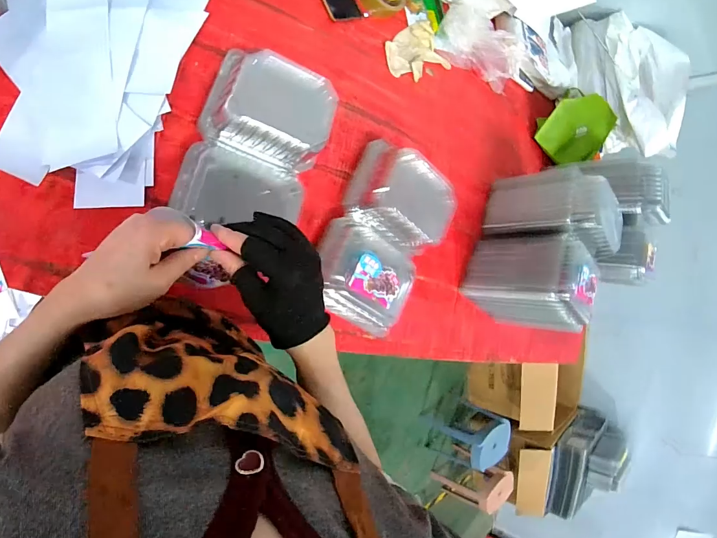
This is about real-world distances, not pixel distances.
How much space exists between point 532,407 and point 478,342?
60.78 inches

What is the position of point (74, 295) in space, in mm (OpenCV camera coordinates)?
(-223, 26, 256)

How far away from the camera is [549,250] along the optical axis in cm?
71.5

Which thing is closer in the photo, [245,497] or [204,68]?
[245,497]

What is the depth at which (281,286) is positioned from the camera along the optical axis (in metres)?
0.352

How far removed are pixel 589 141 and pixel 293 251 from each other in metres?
1.158

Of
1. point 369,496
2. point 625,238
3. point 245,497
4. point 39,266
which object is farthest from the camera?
point 625,238

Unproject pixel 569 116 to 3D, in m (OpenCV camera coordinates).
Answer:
(0.639, -0.425, 0.986)

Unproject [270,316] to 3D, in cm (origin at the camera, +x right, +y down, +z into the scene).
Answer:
(-8.1, 4.4, 35.8)

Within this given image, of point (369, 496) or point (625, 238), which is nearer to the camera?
point (369, 496)

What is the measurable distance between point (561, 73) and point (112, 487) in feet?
4.613

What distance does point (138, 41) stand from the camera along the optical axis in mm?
447

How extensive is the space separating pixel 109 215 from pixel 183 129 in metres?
0.167

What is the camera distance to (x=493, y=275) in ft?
2.532

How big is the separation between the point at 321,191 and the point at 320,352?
0.333m

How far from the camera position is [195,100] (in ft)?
1.692

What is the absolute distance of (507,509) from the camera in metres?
3.611

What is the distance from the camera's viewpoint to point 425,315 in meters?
0.803

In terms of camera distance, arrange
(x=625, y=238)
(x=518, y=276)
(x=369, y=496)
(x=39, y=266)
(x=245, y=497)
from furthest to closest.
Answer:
(x=625, y=238)
(x=518, y=276)
(x=39, y=266)
(x=369, y=496)
(x=245, y=497)

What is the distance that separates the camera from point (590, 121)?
3.351 feet

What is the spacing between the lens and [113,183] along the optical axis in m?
0.434

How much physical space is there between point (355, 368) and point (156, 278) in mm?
1889

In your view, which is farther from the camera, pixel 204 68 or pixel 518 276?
pixel 518 276
